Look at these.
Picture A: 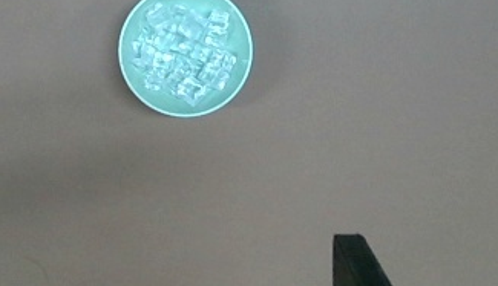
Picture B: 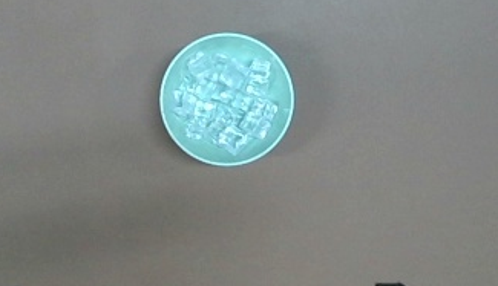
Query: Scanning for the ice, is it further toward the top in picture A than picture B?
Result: Yes
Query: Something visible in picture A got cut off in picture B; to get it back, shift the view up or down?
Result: Down
